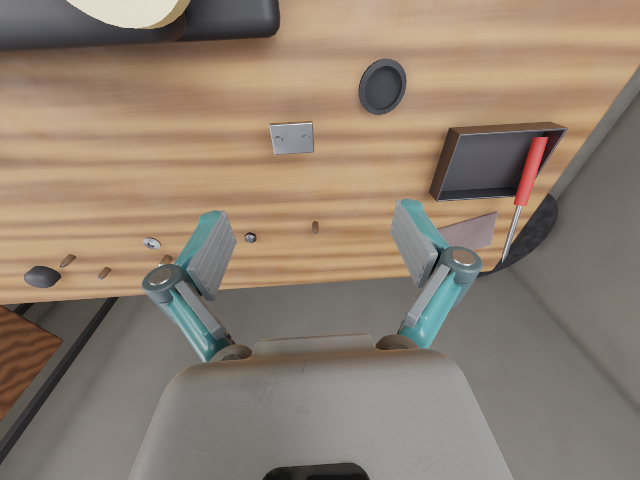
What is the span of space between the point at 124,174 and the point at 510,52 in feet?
1.70

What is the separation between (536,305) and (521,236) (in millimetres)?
493

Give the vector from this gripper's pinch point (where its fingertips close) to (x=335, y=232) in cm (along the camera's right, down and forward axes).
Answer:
(3.4, -0.3, 28.6)

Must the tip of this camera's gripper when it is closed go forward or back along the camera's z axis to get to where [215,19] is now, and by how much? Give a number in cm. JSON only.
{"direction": "forward", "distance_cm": 6.7}

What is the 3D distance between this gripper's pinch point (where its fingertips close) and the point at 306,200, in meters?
0.24

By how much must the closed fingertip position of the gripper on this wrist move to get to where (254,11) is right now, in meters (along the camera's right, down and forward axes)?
(-0.053, -0.191, 0.065)

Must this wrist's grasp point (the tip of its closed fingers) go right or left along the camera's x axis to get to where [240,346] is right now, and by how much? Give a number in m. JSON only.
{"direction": "left", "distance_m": 0.019}

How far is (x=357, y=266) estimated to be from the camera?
49.0cm

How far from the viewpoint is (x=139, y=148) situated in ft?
1.00

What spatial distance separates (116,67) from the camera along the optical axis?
0.25 m

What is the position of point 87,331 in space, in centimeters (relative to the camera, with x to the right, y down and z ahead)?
(-129.4, 50.9, 126.1)

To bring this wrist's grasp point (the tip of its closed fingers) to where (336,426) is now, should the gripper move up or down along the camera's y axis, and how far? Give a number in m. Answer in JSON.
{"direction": "down", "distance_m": 0.047}

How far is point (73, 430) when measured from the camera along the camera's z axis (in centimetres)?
109.6

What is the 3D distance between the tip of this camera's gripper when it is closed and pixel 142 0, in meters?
0.17

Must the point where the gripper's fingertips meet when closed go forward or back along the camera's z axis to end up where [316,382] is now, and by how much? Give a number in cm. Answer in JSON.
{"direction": "back", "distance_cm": 8.7}

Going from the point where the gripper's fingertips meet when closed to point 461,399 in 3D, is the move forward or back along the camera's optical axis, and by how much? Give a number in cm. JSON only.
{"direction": "back", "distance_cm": 9.0}

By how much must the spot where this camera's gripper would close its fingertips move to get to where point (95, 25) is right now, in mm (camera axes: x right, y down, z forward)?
(-158, -144, 28)

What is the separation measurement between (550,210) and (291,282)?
1.59 metres

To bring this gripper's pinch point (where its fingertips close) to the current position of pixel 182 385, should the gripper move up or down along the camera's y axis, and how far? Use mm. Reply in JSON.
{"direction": "down", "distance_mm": 43}

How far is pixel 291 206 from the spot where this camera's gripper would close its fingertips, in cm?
25.1
